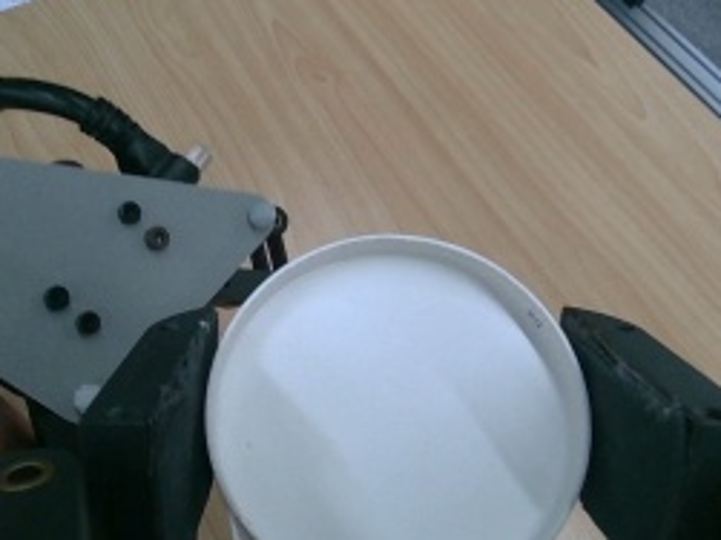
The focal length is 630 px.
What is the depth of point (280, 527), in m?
0.078
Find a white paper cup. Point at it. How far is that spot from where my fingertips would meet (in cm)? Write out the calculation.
Where the fingertips would meet: at (381, 351), depth ≈ 11.2 cm
White paper cup: at (397, 429), depth ≈ 8.4 cm
Ahead = object depth − fingertip depth = 8.4 − 11.2 = -2.8 cm
Right of the fingertips ≈ 0.0 cm
Down from the fingertips ≈ 0.9 cm
Straight-line distance = √(ahead² + right² + down²) = √((-2.8)² + 0.0² + 0.9²) = 2.9 cm
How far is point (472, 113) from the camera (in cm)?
38.8
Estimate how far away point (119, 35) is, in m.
0.419
